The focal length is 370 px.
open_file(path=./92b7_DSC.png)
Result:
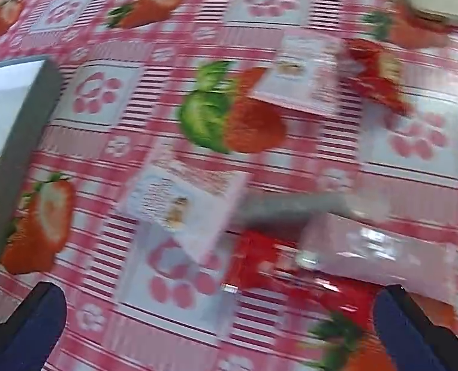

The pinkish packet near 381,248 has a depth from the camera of 173 millimetres.
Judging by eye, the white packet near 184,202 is 210 millimetres from the camera.
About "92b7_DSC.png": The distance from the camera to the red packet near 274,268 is 182 millimetres.
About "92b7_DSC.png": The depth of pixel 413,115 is 224 millimetres.
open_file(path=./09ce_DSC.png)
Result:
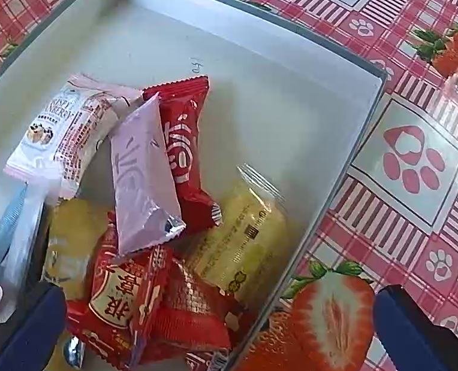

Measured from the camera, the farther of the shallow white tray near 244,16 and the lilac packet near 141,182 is the shallow white tray.
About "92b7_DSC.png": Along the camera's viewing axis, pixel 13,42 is 372 millimetres out.
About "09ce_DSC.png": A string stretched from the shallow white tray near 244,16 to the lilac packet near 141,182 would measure 126 millimetres.
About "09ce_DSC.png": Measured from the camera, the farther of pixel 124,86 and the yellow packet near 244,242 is pixel 124,86.
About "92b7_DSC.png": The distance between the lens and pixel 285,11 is 292 millimetres.
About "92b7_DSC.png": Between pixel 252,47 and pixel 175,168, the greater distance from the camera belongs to pixel 252,47.
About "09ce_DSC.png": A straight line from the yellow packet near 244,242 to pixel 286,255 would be 24 millimetres long.
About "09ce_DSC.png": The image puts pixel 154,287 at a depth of 155 millimetres.
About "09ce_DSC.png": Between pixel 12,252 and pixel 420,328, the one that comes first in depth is pixel 420,328.
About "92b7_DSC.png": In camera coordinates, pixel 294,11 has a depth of 290 millimetres.
